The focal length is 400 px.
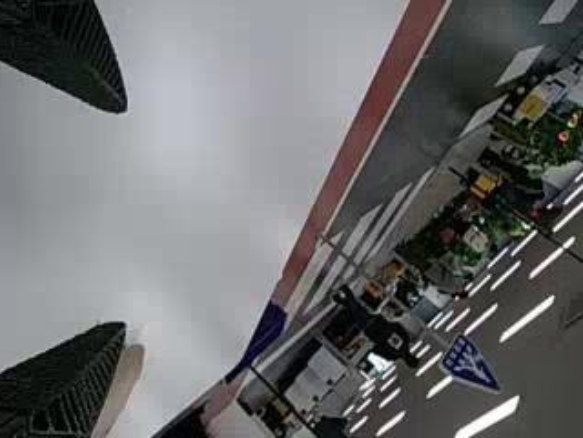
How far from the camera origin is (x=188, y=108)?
29.7cm

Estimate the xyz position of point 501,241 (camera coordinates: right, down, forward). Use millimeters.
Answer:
(5284, 574, 9951)

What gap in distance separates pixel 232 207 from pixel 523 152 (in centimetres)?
860.4

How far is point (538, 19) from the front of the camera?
4.951m

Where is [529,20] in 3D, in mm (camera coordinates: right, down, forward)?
(2833, -2361, 4690)

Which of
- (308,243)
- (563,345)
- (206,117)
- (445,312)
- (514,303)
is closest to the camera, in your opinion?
(206,117)

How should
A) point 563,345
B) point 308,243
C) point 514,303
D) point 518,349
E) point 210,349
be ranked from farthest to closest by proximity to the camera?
point 514,303
point 518,349
point 563,345
point 308,243
point 210,349

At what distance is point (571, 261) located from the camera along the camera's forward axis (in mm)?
6505

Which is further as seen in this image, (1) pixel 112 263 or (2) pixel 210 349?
(2) pixel 210 349

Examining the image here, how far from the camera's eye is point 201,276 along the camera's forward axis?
0.510 metres

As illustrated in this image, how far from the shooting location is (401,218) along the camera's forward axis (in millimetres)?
6944

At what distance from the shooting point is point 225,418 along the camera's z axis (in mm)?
6218

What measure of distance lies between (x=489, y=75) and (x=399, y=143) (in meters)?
2.071

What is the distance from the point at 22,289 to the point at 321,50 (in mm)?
327

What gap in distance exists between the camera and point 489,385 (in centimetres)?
314.0

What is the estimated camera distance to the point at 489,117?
7091 millimetres

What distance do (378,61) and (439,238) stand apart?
8931 millimetres

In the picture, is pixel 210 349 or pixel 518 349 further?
pixel 518 349

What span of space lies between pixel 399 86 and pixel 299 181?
9.356 ft

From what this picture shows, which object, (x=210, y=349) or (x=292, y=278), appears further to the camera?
(x=292, y=278)

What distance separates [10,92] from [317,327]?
27.771 ft

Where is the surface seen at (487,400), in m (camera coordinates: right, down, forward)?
(2.649, 2.460, 5.350)

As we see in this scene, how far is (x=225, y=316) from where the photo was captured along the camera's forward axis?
69.0 cm
